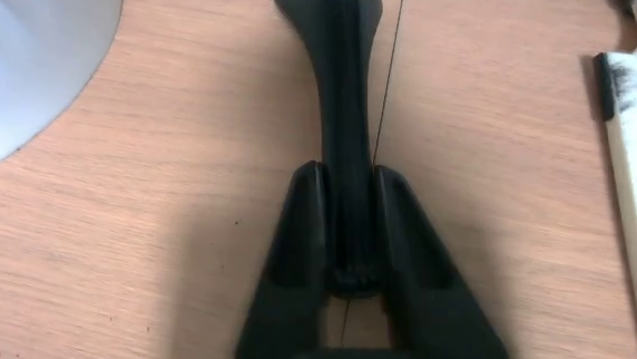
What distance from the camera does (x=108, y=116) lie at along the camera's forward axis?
0.507 ft

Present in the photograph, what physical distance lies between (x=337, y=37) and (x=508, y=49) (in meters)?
0.100

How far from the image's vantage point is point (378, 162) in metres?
0.151

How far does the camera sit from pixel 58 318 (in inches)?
4.74

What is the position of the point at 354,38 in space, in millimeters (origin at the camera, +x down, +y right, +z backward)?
(-55, 14, -141)

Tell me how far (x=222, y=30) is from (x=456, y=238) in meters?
0.145

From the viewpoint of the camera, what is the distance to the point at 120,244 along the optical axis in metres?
0.132

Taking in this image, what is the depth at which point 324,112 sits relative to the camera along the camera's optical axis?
133 millimetres

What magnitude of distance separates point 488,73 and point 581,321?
0.377ft

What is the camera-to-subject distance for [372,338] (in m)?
0.121

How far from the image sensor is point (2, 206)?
0.444 ft

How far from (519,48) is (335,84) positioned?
0.371 ft

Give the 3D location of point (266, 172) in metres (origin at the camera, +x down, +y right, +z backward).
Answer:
(-0.003, -0.021, -0.148)

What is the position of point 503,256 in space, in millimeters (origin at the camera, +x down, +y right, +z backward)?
(30, 71, -137)

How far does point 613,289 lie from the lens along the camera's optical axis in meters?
0.133

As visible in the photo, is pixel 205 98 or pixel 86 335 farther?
pixel 205 98

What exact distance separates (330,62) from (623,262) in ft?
0.448

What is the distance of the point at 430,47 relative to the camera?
0.183 m

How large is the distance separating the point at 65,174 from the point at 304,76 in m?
0.108

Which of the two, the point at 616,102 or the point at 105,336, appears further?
the point at 616,102
